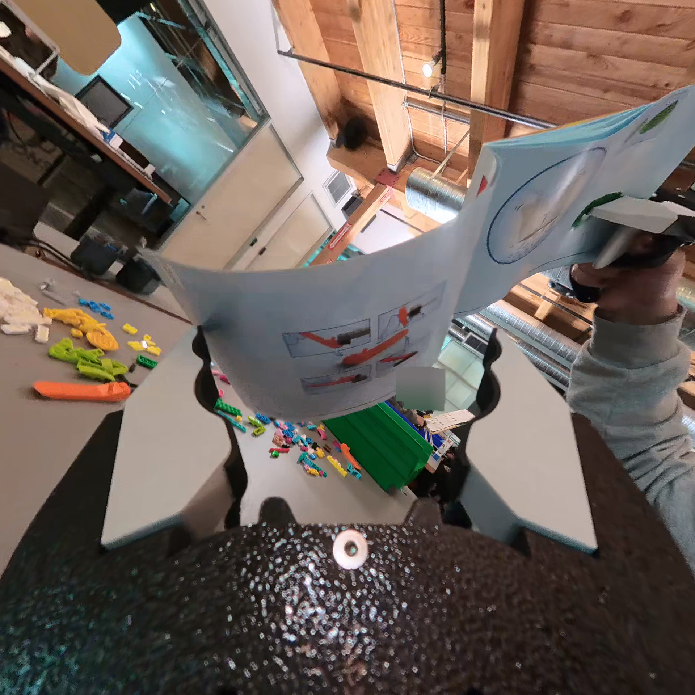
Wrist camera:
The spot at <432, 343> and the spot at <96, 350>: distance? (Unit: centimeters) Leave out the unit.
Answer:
35.9
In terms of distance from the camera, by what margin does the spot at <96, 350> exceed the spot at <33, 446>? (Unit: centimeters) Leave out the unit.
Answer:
12.1
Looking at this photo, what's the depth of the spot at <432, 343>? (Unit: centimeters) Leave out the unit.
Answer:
15.8
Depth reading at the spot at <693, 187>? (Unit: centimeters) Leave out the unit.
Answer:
27.8
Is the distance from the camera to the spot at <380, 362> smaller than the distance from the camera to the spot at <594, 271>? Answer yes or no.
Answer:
yes
